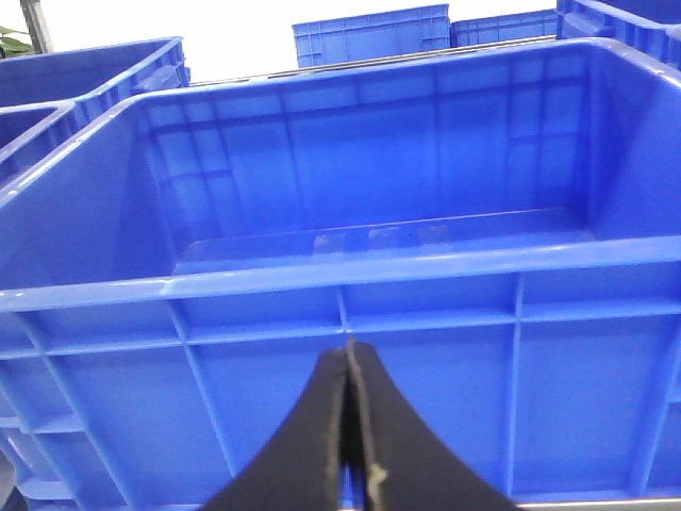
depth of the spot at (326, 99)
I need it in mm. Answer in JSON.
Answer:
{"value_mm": 463}
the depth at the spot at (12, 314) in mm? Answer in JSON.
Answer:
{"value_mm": 211}
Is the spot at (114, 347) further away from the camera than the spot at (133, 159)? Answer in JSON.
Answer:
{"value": false}
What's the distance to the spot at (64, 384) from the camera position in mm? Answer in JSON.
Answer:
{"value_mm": 229}
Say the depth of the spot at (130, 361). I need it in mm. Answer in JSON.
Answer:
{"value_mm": 226}
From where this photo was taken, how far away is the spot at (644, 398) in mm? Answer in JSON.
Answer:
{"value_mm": 225}
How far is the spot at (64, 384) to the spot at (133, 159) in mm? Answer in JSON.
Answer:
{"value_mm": 269}
